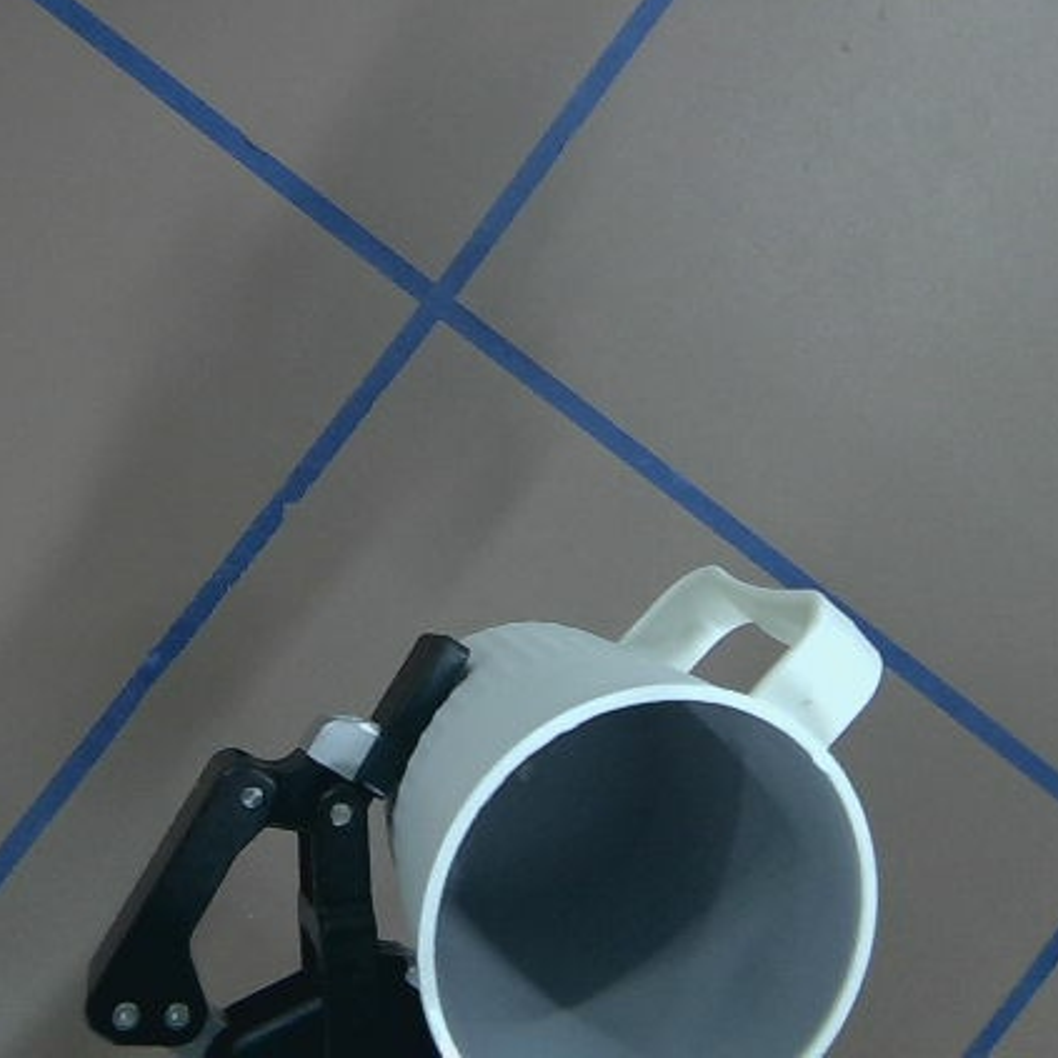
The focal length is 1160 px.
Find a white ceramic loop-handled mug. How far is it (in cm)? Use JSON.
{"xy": [696, 906], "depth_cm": 25.7}
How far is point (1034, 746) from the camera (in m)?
0.507
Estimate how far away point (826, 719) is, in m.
0.243
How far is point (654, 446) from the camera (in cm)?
48.2
